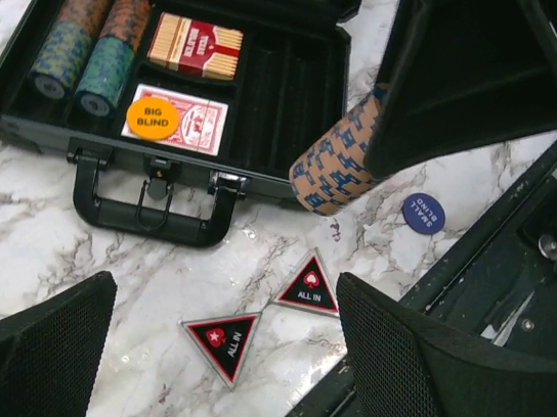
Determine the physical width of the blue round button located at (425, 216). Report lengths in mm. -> about 46 millimeters
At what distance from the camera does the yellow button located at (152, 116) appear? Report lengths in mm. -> about 376 millimeters
